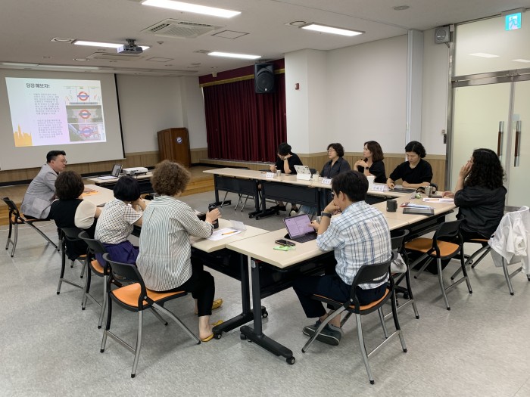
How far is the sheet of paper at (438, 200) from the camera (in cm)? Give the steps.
Edges: (422, 200), (453, 200)
Physical size: about 31.5 cm
Size in pixels = 453 - 422 = 31 px
Focal length: about 390 px
Depth = focal length * physical size / size in pixels = 390 * 31.5 / 31 = 396.3 cm
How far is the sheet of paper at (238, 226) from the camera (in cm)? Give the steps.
Edges: (231, 223), (245, 226)
Physical size: about 12.0 cm
Size in pixels = sqrt((245 - 231)^2 + (226 - 223)^2) = 14 px
Depth = focal length * physical size / size in pixels = 390 * 12.0 / 14 = 334.3 cm
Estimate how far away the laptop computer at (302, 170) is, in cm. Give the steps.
Edges: (295, 169), (310, 170)
Physical size: about 21.4 cm
Size in pixels = sqrt((310 - 295)^2 + (170 - 169)^2) = 15 px
Depth = focal length * physical size / size in pixels = 390 * 21.4 / 15 = 556.4 cm
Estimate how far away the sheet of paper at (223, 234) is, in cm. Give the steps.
Edges: (209, 240), (241, 229)
Physical size: about 24.9 cm
Size in pixels = sqrt((241 - 209)^2 + (240 - 229)^2) = 34 px
Depth = focal length * physical size / size in pixels = 390 * 24.9 / 34 = 285.6 cm
